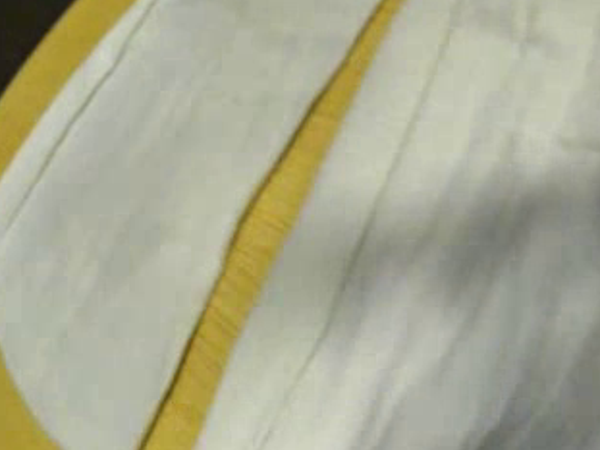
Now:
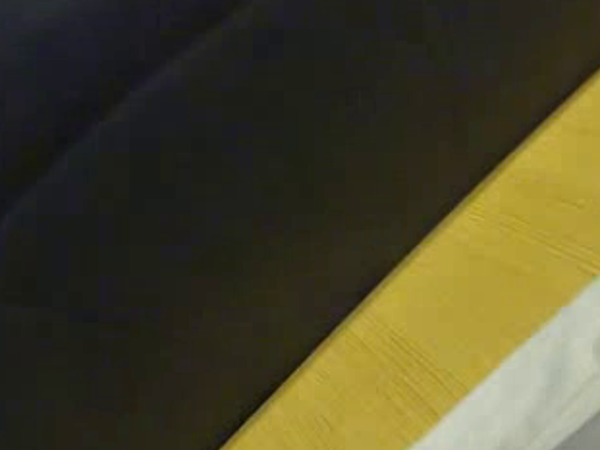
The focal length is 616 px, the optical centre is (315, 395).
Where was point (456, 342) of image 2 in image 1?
[37, 104]
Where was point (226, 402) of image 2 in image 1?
out of view
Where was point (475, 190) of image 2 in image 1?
out of view
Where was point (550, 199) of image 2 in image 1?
out of view
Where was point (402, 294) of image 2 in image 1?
[12, 87]
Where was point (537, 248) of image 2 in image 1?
[102, 11]
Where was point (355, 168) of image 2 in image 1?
out of view
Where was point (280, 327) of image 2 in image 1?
out of view
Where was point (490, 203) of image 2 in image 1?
out of view
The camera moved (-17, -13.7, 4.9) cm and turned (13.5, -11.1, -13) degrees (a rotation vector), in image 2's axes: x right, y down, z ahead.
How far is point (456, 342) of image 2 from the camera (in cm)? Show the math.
Same point in image 1: (37, 104)
Lens distortion: too large to triangulate
Estimated depth ≈ 40.6 cm
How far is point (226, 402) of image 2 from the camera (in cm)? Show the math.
Same point in image 1: out of view, so can't triangulate
Estimated depth ≈ 45.6 cm
